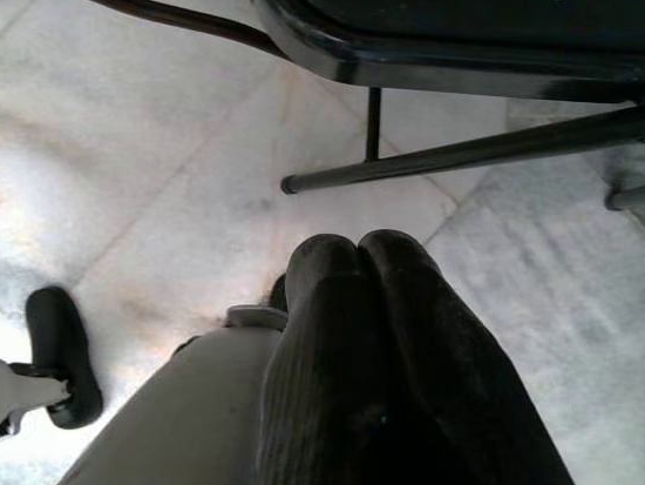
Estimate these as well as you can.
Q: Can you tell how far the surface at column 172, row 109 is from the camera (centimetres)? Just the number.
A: 60.8
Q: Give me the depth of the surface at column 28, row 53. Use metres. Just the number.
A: 0.591
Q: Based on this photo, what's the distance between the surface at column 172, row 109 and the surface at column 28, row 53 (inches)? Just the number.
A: 7.8
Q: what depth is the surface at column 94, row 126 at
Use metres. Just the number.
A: 0.605
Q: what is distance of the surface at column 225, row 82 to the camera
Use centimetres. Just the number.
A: 60.9
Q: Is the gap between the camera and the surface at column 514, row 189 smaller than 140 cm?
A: yes
